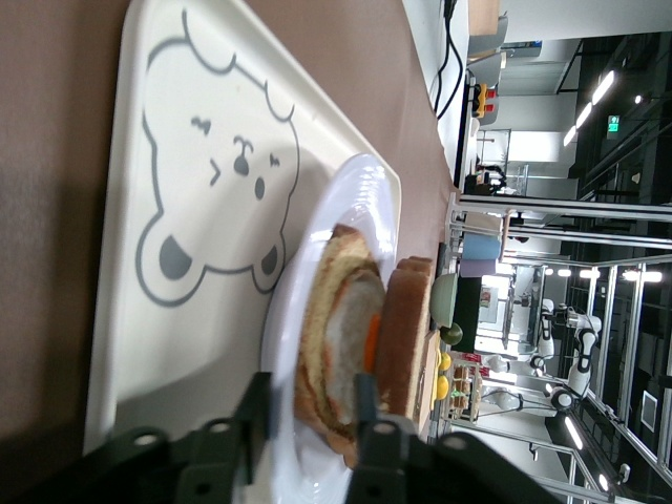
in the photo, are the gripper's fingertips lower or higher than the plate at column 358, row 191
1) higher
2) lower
2

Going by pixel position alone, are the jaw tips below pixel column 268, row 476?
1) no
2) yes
1

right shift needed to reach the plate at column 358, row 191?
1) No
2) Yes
2

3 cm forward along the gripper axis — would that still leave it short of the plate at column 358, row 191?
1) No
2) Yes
2

